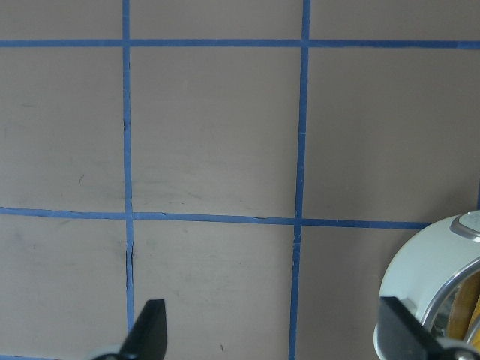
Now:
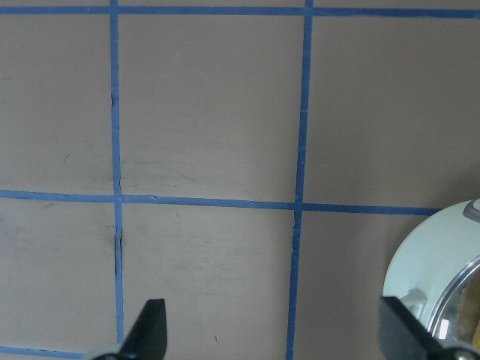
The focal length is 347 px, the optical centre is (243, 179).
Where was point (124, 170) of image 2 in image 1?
[135, 189]
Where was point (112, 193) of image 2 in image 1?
[123, 211]
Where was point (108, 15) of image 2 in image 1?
[121, 47]
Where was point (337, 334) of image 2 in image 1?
[336, 342]
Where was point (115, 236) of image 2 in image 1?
[127, 251]
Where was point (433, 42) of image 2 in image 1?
[420, 70]
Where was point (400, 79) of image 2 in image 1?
[390, 104]
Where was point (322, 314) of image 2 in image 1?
[322, 323]
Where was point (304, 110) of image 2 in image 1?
[302, 133]
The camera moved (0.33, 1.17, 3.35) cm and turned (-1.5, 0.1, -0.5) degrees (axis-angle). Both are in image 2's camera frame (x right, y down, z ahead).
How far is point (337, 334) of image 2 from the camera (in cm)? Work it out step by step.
In image 1: (336, 342)
Lens distortion: small
Without the rotation = (336, 342) rotated by (1.5, -0.1, 0.5) degrees = (333, 332)
Parallax in x = 333 - 337 = -4 px, too small to triangulate
Depth: about 47.2 cm
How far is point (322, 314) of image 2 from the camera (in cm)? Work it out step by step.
In image 1: (322, 323)
Lens distortion: small
Without the rotation = (322, 323) rotated by (1.5, -0.1, 0.5) degrees = (319, 313)
Parallax in x = 319 - 322 = -3 px, too small to triangulate
Depth: about 46.9 cm
